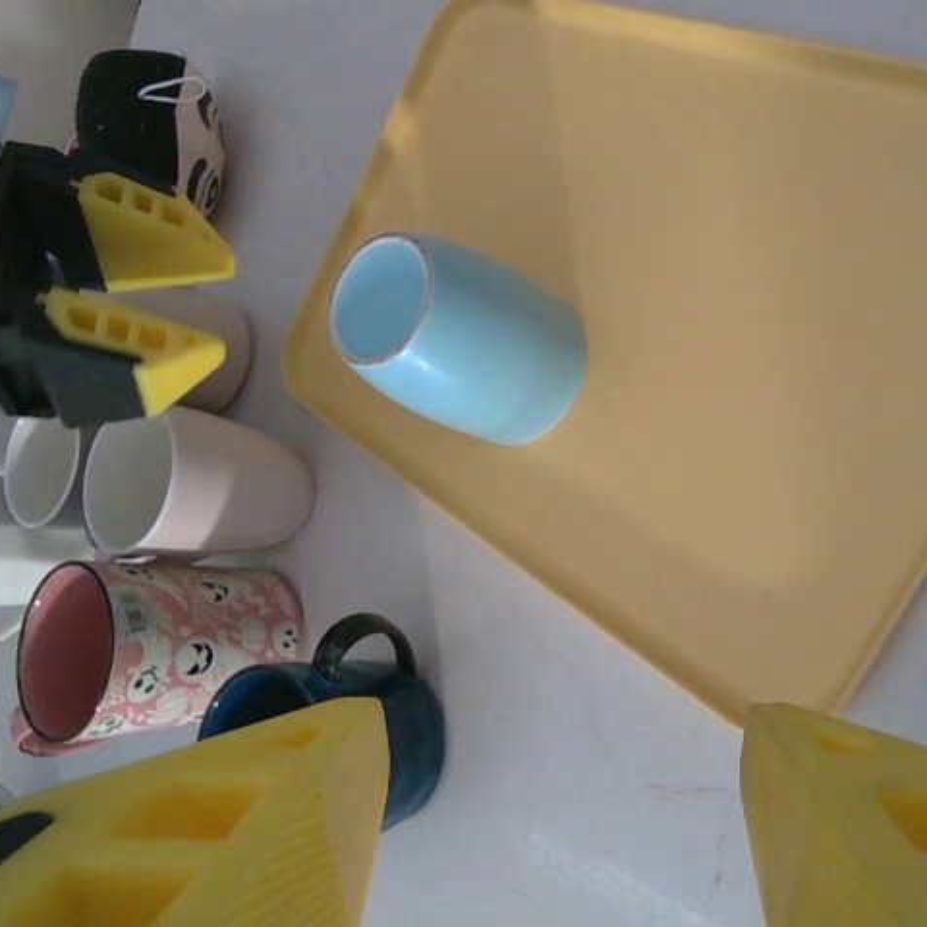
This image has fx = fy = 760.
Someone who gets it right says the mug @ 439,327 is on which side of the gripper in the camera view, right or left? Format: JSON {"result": "left"}
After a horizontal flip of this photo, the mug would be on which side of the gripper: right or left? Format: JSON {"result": "right"}
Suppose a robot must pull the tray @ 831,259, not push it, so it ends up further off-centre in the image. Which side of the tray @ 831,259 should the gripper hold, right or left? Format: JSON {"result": "right"}
